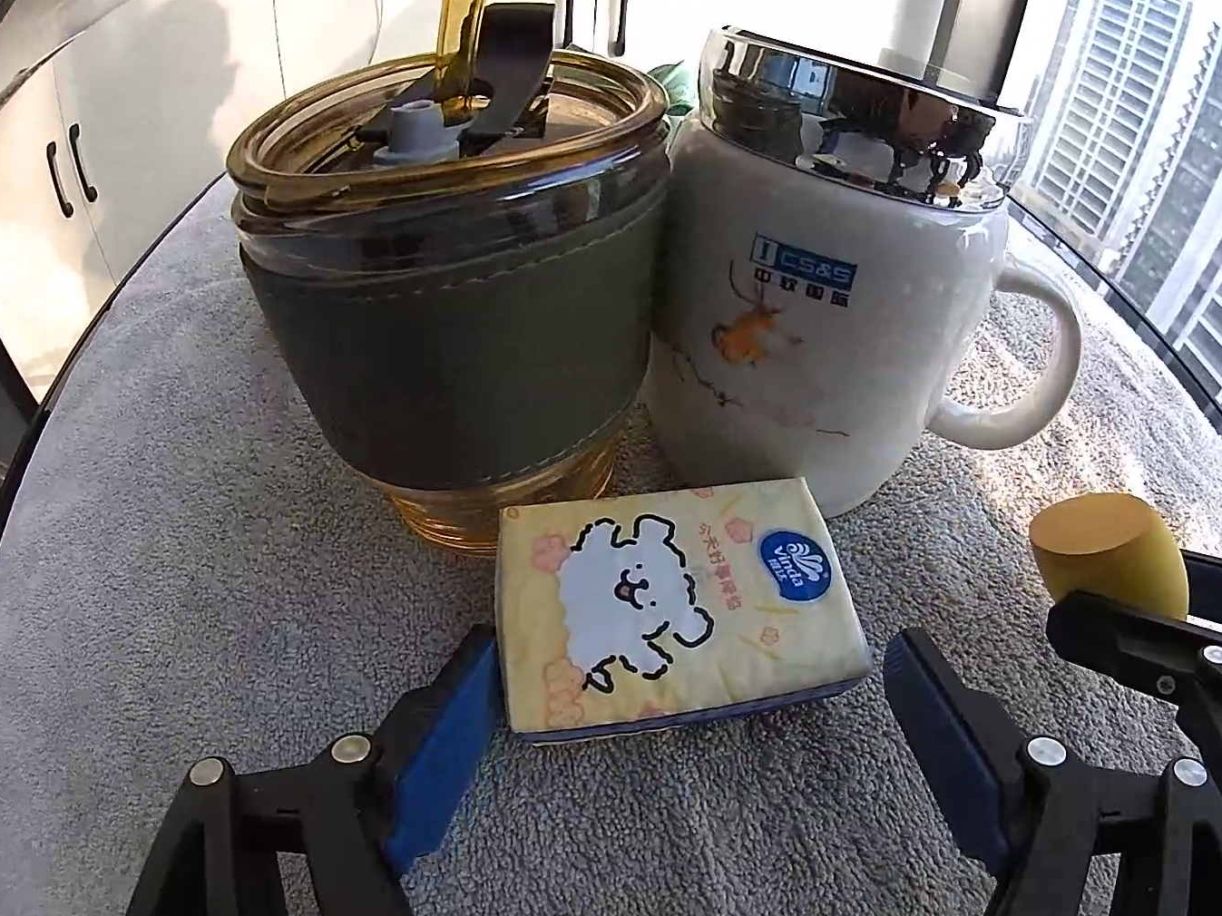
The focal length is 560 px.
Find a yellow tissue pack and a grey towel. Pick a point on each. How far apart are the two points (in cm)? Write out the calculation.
Yellow tissue pack: pixel (697, 604), depth ≈ 11.2 cm
Grey towel: pixel (757, 899), depth ≈ 9.8 cm
Difference across the image ≈ 6.8 cm
Depth difference = 11.2 - 9.8 = 1.4 cm
Distance = sqrt(difference across the image^2 + depth difference^2) = sqrt(6.8^2 + 1.4^2) = 6.9 cm
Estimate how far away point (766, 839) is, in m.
0.107
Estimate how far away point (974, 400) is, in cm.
20.7
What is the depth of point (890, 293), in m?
0.099
